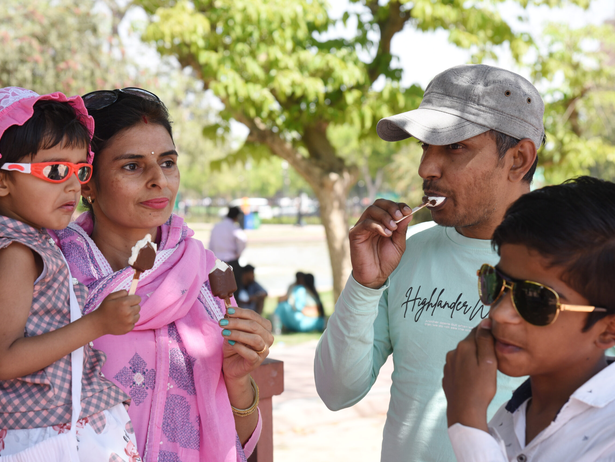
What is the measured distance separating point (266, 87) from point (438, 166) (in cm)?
532

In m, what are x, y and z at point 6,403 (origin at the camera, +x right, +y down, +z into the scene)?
(-0.78, 0.44, 1.54)

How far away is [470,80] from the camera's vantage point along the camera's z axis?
6.70ft

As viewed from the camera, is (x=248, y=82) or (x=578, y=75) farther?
(x=578, y=75)

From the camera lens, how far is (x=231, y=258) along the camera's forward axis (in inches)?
370

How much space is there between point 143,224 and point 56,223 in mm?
317

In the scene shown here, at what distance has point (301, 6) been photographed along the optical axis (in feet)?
21.7

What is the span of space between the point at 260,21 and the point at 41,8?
8.63 m

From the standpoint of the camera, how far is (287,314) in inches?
354

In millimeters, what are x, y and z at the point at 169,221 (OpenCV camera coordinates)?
(-500, -35, 2164)

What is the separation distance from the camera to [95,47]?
13279 millimetres

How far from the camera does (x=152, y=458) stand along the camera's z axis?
5.94ft

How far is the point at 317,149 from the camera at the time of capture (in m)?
8.15

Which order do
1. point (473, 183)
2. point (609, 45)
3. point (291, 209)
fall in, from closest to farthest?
point (473, 183) < point (609, 45) < point (291, 209)

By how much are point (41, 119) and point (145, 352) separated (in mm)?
766

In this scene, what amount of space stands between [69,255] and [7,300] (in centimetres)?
39

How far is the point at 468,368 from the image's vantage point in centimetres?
134

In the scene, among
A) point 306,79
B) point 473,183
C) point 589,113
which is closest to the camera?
point 473,183

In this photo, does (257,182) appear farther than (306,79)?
Yes

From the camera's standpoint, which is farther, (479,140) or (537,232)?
(479,140)

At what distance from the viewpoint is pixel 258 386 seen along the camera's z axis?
2.85 m

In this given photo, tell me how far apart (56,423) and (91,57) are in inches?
501

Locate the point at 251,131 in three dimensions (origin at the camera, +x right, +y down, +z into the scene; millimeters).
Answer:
(-735, -1305, 7898)
